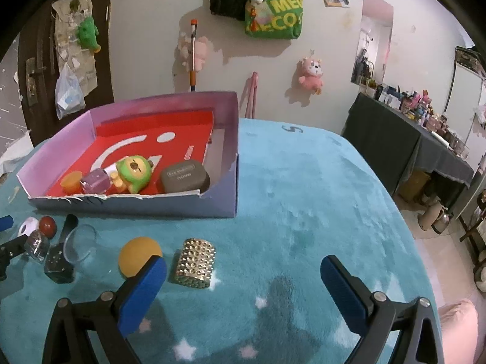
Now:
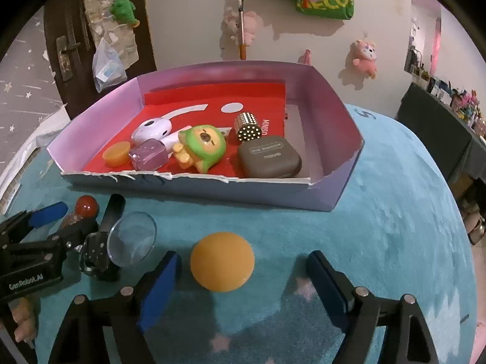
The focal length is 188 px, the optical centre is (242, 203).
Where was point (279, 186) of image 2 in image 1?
[179, 199]
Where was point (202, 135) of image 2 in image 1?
[131, 164]
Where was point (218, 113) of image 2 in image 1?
[154, 142]
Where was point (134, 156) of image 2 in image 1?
[84, 183]
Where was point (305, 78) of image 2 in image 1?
[231, 104]
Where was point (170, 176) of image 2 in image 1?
[105, 197]
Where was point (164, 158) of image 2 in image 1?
[106, 184]
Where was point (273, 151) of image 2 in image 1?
[186, 173]
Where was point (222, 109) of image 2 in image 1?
[158, 139]
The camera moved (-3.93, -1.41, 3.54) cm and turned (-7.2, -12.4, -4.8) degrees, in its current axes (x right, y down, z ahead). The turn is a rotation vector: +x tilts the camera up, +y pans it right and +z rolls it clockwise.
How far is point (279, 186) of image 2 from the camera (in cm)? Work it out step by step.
Same point in image 1: (179, 199)
Lens distortion: small
Without the rotation = (179, 199) rotated by (7.2, 12.4, 4.8) degrees = (223, 172)
Disparity in x = 223 - 279 = -56 px
Pixels from centre = 223 - 242 = -19 px
Depth = (focal length * move right - pixels from centre * move ahead) / disparity = (188 * (-3.93) - (-19) * 3.54) / (-56) = (-738.84 - (-67.26)) / (-56) = -671.58 / (-56) = 12.0 cm
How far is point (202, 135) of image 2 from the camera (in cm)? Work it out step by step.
Same point in image 1: (131, 164)
Lens distortion: too large to triangulate
Estimated depth: about 14.7 cm
